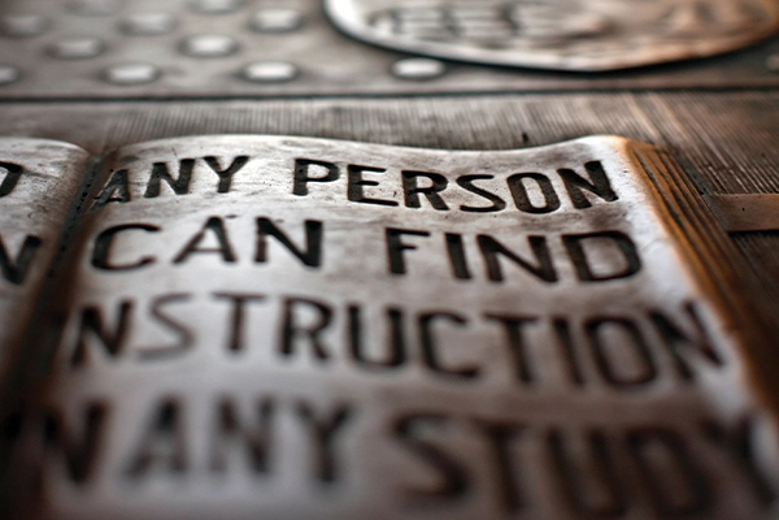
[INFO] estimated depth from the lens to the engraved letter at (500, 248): 0.302 m
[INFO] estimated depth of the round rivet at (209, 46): 0.427 m
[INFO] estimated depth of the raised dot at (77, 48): 0.422 m
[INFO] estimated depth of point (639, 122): 0.371 m
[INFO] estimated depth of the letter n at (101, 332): 0.276 m
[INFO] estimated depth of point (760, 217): 0.320 m
